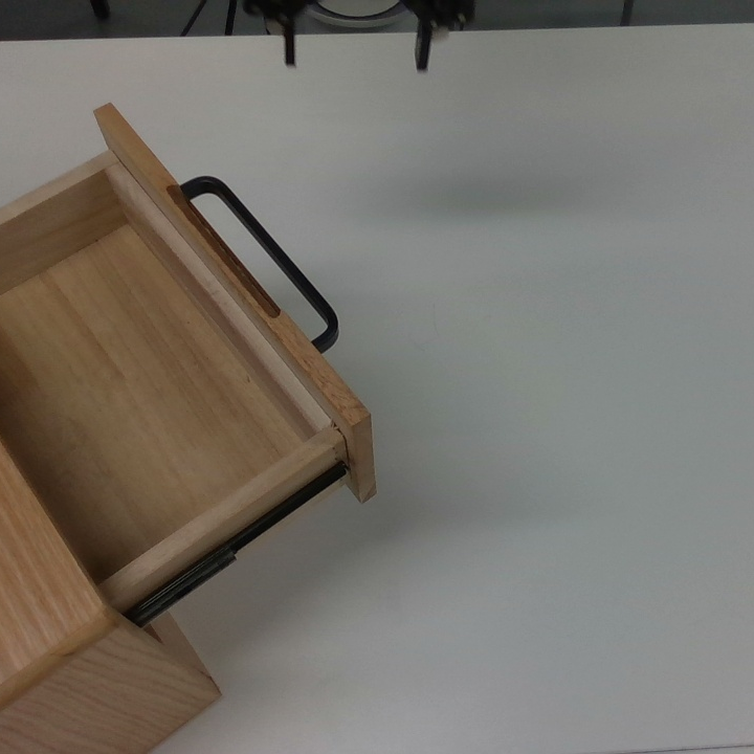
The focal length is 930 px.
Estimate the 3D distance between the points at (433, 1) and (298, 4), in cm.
9.1
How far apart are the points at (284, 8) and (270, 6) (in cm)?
1.1
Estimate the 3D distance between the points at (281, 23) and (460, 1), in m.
0.12
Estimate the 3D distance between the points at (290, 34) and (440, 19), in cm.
10.1
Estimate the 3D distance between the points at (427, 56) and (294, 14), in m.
0.10
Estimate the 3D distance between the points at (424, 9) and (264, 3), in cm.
10.4
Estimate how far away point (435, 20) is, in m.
0.62
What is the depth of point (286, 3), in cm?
60.5
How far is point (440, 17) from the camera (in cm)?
62.8
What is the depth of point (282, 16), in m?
0.61
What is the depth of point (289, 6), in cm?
60.7
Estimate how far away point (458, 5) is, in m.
0.62
